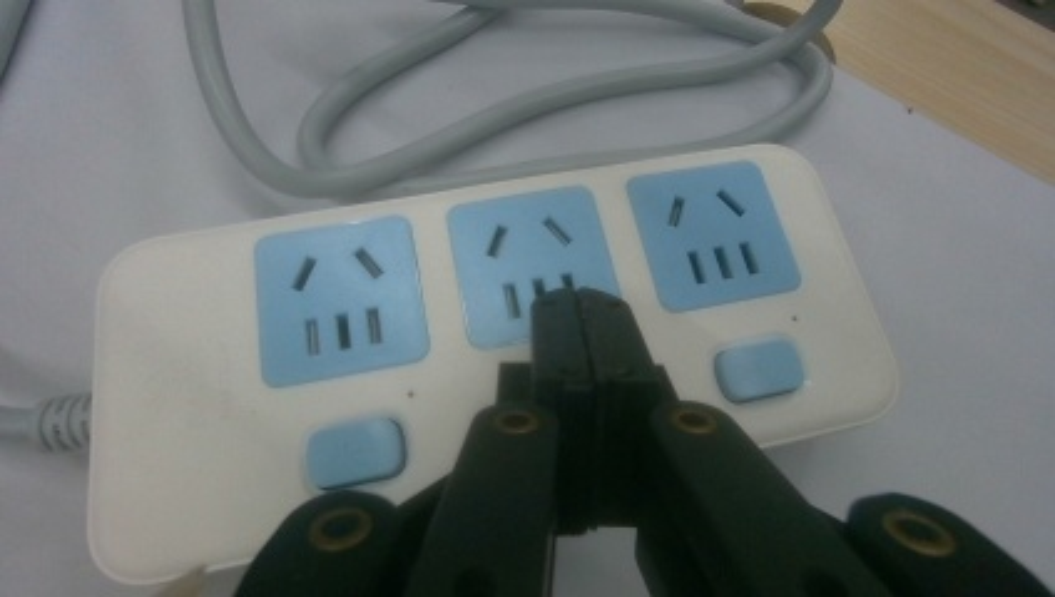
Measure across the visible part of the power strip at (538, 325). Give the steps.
Real size: about 16.4 cm
Edge pixels: (92, 424), (850, 256)
Size in pixels = sqrt((850 - 92)^2 + (424 - 256)^2) = 776 px
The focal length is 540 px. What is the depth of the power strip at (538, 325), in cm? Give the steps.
Depth = focal length * real size / size in pixels = 540 * 16.4 / 776 = 11.4 cm
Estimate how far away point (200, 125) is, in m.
0.159
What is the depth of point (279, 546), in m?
0.054
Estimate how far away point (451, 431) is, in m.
0.107
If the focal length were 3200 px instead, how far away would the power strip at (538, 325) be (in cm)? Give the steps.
Depth = focal length * real size / size in pixels = 3200 * 16.4 / 776 = 67.6 cm
